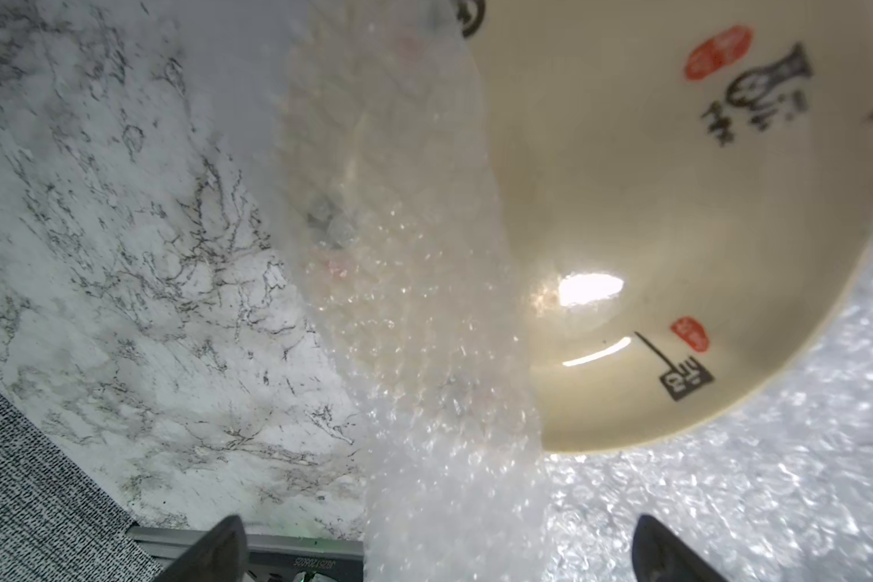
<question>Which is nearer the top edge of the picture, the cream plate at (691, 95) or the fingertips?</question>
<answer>The cream plate at (691, 95)</answer>
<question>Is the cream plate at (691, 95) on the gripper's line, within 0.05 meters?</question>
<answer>No</answer>
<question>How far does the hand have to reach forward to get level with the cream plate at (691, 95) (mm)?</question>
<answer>42</answer>
